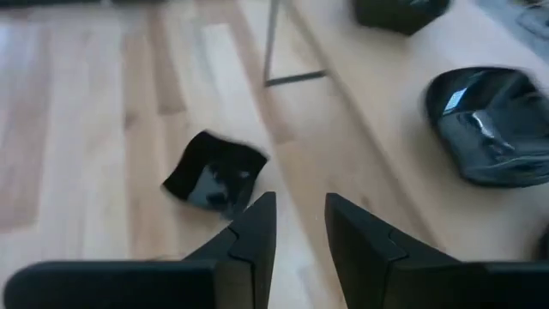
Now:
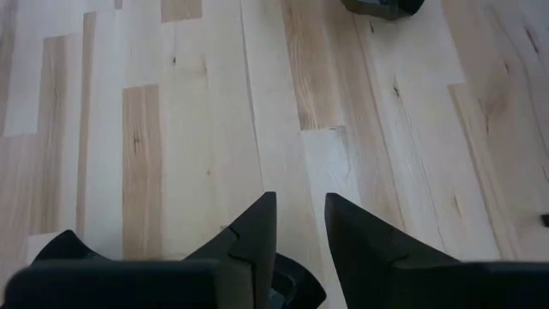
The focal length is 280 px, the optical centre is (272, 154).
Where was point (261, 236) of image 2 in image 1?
on the gripper
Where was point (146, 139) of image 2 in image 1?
out of view
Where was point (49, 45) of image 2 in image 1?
out of view
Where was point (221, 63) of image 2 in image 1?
hidden
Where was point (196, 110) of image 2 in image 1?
out of view
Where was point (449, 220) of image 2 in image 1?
out of view
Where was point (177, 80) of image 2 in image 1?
out of view
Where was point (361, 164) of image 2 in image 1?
out of view
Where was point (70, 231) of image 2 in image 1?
out of view
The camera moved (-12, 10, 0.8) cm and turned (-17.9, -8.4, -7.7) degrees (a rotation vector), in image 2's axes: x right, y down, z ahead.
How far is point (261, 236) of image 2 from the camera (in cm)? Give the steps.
Match in image 1: it moves with the camera, so can't triangulate
Depth: about 7.0 cm
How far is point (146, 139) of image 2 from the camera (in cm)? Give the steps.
Match in image 1: out of view, so can't triangulate
Depth: about 27.3 cm
